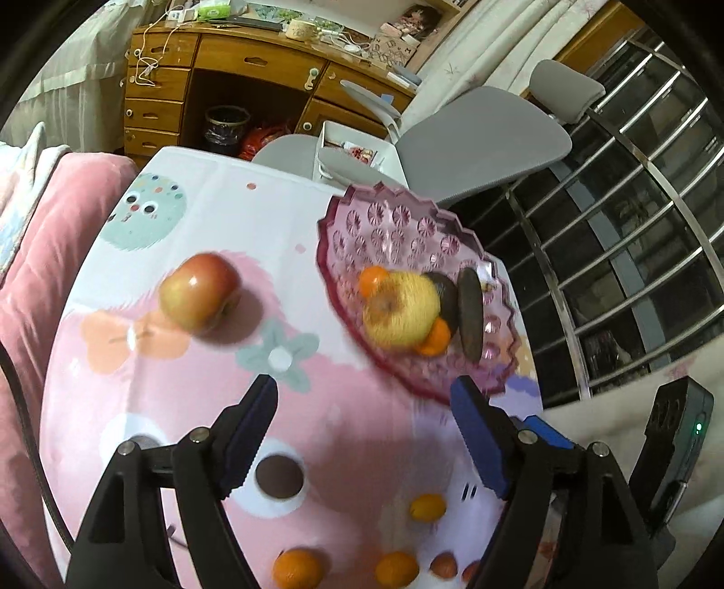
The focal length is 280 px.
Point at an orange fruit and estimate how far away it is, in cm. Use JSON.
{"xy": [368, 279], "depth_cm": 28.8}
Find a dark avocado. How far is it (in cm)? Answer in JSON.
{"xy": [446, 289], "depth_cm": 30.5}
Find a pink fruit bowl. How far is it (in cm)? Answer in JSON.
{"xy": [380, 225], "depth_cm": 34.2}
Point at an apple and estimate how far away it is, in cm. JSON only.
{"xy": [202, 289], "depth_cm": 17.7}
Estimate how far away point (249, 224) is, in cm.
29.0
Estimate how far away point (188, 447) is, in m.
0.062
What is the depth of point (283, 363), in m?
0.241
